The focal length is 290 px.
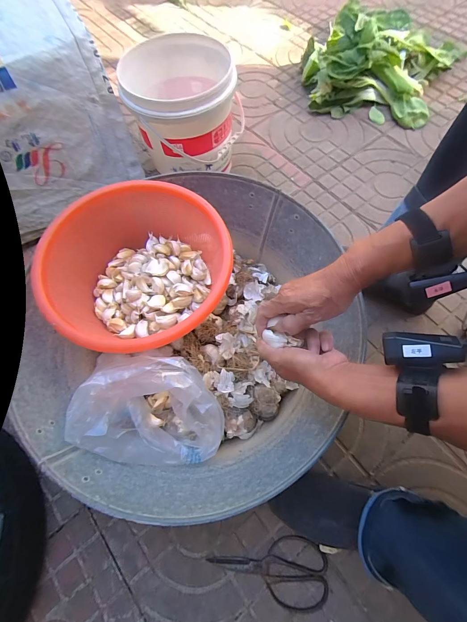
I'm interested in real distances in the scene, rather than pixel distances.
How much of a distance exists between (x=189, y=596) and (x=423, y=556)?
41.7 cm

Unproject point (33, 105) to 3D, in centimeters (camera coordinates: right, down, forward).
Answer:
(-41.1, -42.2, 59.3)

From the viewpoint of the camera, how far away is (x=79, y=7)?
1.30 meters

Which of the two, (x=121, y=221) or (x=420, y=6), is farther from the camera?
(x=420, y=6)

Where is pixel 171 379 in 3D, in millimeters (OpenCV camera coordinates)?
(-93, 102, 429)

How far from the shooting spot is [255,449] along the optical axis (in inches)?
19.57

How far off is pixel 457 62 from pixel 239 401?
1.38 meters

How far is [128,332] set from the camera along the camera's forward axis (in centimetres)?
57.0

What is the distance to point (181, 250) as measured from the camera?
2.084 feet

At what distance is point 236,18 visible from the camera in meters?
1.21

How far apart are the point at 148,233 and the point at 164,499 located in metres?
0.51

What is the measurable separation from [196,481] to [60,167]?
0.74 meters

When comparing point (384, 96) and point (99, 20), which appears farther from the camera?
point (99, 20)

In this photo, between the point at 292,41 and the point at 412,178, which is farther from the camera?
the point at 292,41

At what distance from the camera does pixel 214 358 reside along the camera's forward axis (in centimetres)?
58.6

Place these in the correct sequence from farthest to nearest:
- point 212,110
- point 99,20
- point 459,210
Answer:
point 99,20
point 212,110
point 459,210

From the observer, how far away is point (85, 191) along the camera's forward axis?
29.49 inches

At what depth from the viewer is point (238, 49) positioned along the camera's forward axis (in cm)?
111.0

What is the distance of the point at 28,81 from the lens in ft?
1.87

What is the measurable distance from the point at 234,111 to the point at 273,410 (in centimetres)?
95.4

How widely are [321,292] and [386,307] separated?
39.6 cm

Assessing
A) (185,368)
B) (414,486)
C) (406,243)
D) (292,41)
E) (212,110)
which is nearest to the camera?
(406,243)

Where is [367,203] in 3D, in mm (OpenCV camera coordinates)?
(368, -295, 793)
